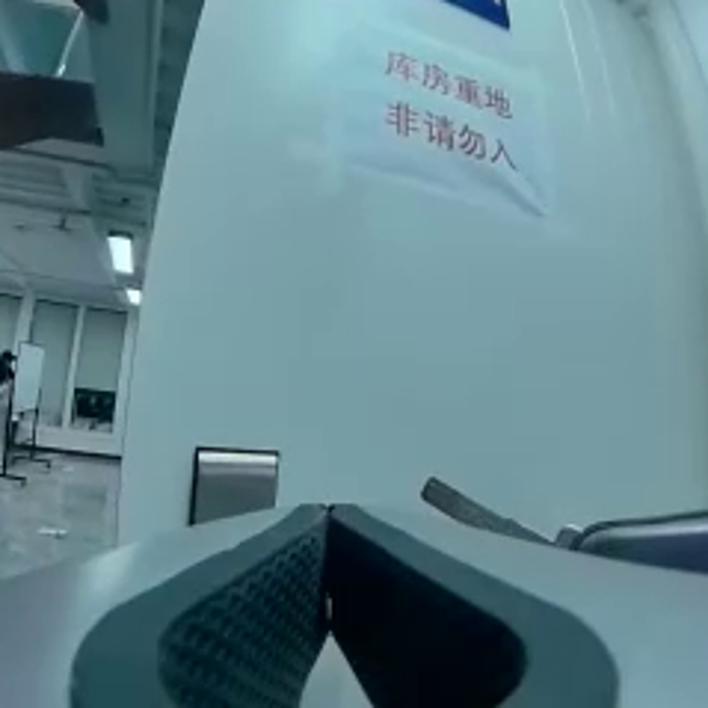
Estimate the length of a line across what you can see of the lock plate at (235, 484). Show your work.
Physical span ~ 7.3 cm
Opposite edges: (189, 483), (278, 490)
Apparent span = sqrt((278 - 189)**2 + (490 - 483)**2) = 89 px
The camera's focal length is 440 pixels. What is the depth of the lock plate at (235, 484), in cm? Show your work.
Distance = focal length * physical span / apparent span = 440 * 7.3 / 89 = 36.1 cm
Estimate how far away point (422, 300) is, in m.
0.446
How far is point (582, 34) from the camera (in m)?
0.665
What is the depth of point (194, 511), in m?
0.329
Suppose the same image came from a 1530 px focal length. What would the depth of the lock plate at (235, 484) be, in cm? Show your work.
Distance = focal length * physical span / apparent span = 1530 * 7.3 / 89 = 125.5 cm
